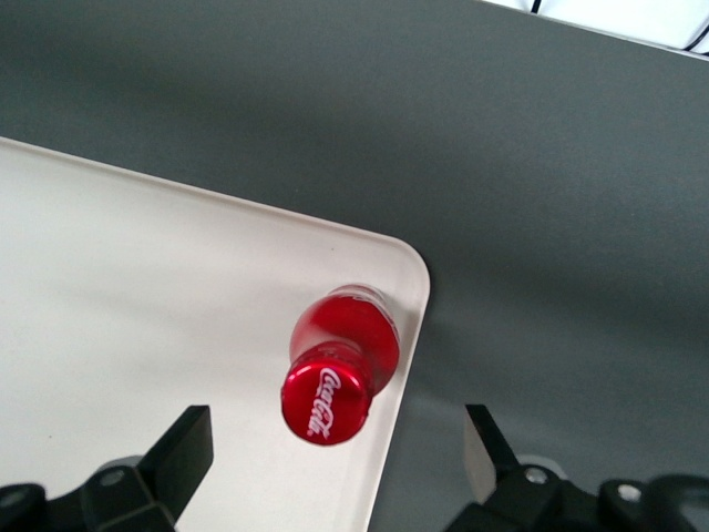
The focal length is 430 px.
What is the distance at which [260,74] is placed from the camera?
0.314 m

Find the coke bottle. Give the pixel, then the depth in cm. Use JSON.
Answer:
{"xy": [338, 371], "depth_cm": 13.3}

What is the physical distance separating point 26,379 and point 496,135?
15.56 inches

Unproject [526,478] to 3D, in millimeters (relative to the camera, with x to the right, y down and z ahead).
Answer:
(37, 46, 93)

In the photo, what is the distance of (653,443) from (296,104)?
0.363 metres

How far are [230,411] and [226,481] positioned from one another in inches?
2.06

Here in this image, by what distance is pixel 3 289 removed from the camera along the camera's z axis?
318mm

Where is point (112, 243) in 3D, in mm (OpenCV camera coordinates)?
(-185, -17, 317)

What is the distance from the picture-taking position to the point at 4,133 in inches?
12.50

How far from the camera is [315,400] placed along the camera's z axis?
0.437ft

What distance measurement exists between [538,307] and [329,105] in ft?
0.701

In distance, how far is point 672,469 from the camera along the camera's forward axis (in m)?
0.311

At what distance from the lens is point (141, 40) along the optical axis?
31.5cm

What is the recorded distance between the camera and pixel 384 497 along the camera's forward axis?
314 mm

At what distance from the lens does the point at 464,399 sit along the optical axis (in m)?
0.313
